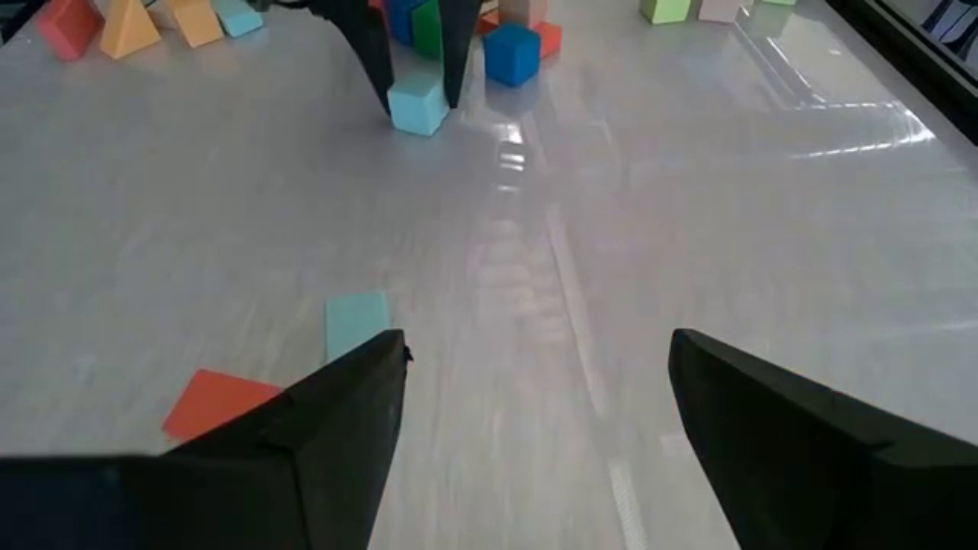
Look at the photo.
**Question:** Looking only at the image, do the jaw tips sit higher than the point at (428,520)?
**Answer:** Yes.

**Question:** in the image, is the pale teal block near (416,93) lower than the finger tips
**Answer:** No.

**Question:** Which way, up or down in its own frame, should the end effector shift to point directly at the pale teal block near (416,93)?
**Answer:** Up.

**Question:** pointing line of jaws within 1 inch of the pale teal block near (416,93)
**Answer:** No.

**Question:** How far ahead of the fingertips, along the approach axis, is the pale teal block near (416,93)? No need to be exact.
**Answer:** 24 centimetres.

